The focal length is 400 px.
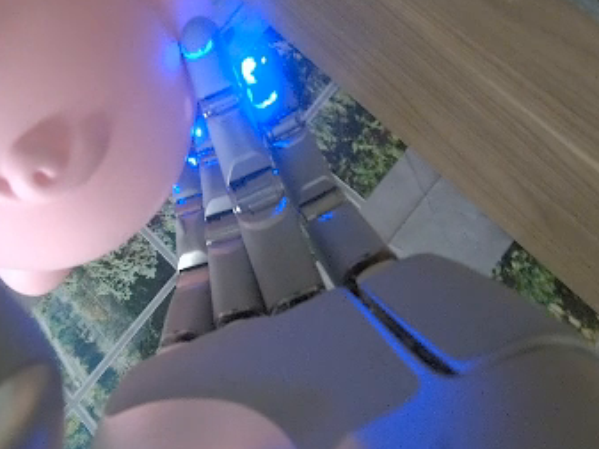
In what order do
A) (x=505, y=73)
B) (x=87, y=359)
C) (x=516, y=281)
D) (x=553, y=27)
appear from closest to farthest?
(x=553, y=27), (x=505, y=73), (x=87, y=359), (x=516, y=281)

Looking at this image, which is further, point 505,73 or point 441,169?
point 441,169

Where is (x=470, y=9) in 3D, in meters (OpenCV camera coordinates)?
(0.112, -0.135, 0.298)

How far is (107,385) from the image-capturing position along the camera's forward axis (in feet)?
1.43

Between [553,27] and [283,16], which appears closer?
[553,27]

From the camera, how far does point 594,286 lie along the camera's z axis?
451 millimetres

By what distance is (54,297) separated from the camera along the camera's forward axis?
44.6 centimetres

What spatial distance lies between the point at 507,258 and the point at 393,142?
16.9cm

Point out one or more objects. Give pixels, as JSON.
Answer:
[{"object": "piggy bank", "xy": [2, 87]}]

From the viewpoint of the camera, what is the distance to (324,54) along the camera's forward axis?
472 mm

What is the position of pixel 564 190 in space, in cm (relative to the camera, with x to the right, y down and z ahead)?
(21.1, -2.6, 37.5)

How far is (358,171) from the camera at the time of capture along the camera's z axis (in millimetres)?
493

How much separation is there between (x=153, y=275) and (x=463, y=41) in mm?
371

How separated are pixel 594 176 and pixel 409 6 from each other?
18.0 centimetres

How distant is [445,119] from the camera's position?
1.352ft

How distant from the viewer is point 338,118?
1.650 feet

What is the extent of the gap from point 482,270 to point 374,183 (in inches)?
5.68

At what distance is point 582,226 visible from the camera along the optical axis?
39.5 centimetres
